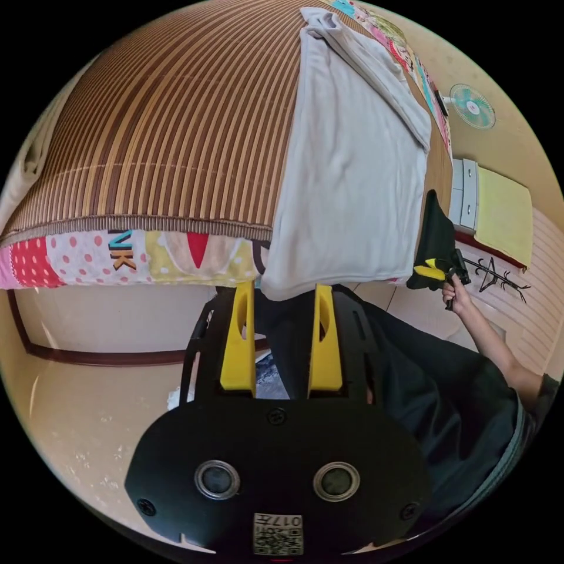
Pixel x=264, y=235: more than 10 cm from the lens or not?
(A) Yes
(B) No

A

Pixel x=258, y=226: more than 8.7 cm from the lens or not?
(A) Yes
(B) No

A

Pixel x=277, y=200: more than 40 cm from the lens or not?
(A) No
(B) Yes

A

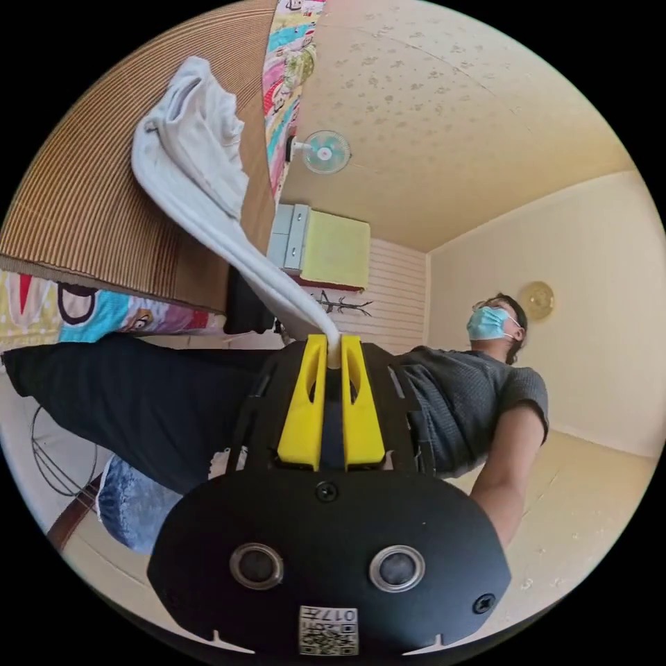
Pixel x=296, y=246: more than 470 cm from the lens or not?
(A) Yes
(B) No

B

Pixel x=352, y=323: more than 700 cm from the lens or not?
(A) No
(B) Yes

A

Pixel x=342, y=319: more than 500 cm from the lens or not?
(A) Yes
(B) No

B

